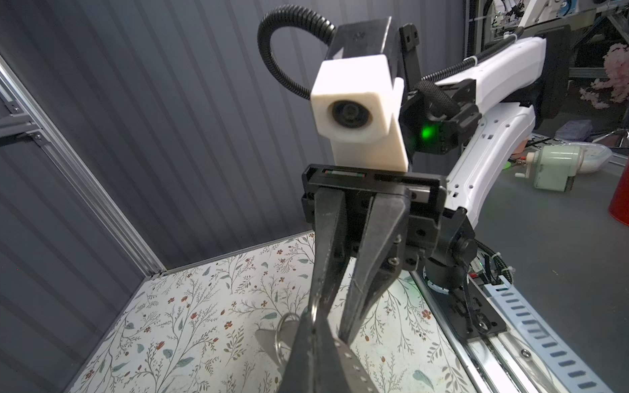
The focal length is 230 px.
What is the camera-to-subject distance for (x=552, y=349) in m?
0.300

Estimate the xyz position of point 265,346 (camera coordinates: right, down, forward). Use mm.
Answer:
(-88, 253, 407)

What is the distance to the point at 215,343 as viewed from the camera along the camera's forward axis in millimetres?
440

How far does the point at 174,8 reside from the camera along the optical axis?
1.503 ft

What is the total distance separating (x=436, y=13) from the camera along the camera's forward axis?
0.502m

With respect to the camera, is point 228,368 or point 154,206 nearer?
point 228,368

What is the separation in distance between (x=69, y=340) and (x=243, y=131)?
1.908 feet

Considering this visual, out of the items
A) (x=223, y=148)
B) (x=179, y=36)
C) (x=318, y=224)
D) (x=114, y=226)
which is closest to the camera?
(x=318, y=224)

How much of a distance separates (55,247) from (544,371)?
0.908 meters

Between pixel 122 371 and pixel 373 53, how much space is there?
65.8 cm

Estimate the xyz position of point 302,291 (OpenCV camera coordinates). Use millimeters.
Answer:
(-26, 189, 486)

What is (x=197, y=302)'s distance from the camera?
0.540 meters

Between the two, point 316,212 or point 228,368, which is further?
point 228,368

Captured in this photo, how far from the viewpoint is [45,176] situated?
1.709 ft

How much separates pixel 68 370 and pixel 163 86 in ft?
2.013

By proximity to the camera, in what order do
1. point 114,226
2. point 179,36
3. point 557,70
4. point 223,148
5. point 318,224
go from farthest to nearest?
point 114,226 → point 223,148 → point 179,36 → point 557,70 → point 318,224

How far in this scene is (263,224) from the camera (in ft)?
2.304

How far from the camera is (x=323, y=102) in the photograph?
0.360ft

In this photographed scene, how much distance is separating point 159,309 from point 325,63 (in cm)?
67.7

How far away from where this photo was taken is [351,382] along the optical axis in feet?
0.276

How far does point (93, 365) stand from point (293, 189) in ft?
1.869

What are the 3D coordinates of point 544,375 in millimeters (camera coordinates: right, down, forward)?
(283, 206, 282)

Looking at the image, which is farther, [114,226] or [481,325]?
[114,226]
